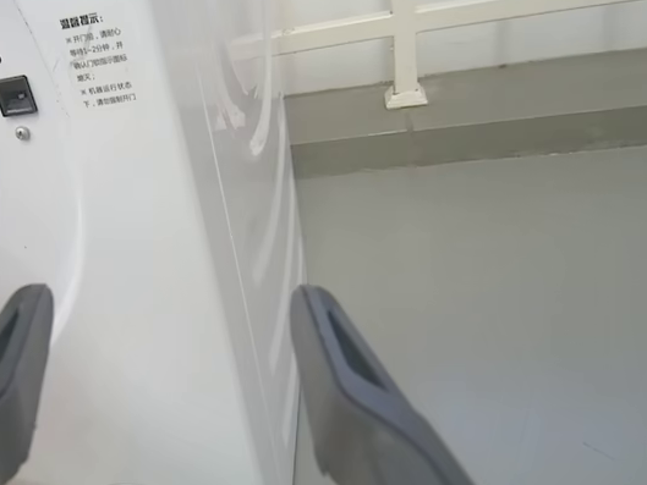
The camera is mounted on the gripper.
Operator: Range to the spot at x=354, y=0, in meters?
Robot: 1.050 meters.
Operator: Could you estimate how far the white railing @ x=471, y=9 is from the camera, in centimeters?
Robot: 105.4 centimeters.
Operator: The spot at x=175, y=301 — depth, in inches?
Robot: 14.1 inches.
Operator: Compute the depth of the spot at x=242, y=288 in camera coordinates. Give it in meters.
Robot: 0.416 meters.
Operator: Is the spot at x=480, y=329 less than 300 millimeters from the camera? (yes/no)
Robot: No.
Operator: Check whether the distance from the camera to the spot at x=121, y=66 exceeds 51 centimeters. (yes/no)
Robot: No.
